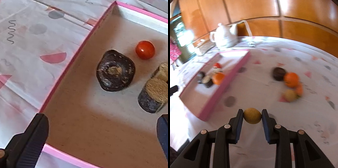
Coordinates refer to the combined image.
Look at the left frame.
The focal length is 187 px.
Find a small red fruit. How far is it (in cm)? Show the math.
Location: (145, 50)
Edge pixels: (135, 50), (155, 50)
Apparent span = 155 - 135 = 20 px
Physical span: about 3.0 cm
Depth = focal length * physical span / apparent span = 187 * 3.0 / 20 = 28.1 cm
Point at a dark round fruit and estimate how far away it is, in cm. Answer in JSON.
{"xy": [115, 70], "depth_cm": 21.9}
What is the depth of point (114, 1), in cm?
34.3
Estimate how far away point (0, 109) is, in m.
0.18
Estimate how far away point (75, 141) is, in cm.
17.5
